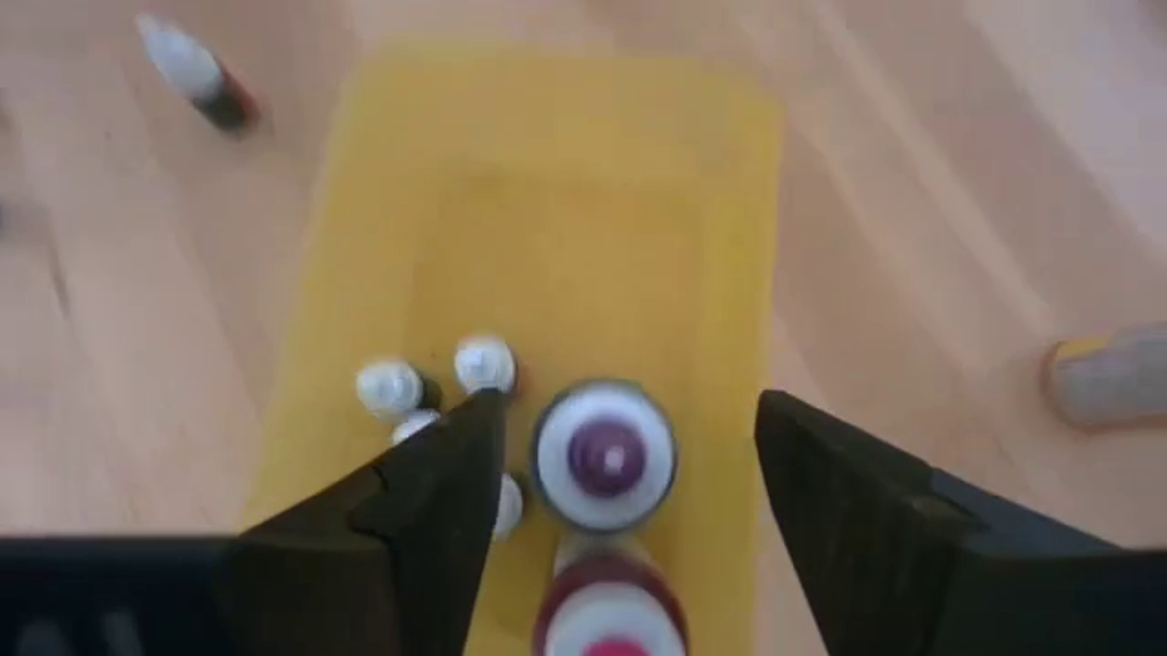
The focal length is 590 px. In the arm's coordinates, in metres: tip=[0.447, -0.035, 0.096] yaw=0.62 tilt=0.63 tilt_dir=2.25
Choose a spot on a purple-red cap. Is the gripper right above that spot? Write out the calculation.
Purple-red cap: at (606, 454)
Spot straight below the gripper: (640, 433)
Offset right in the image ≈ -0.007 m
Offset up in the image ≈ -0.004 m
Image right, in the arm's axes = (cos(yaw), sin(yaw)) = (cos(0.62), sin(0.62)) = (0.814, 0.581)
Image up, in the arm's axes = (-sin(yaw), cos(yaw)) = (-0.581, 0.814)
Move = offset right × image right + offset up × image up = -0.007 × (0.814, 0.581) + (-0.004) × (-0.581, 0.814) = (-0.003, -0.007) m
New position = tip + move = (0.447, -0.035) + (-0.003, -0.007) = (0.444, -0.042) m
Distance to move = √((-0.003)² + (-0.007)²) = 0.008 m
Lined up (within 0.02 m)? 0.008 < 0.02, so yes
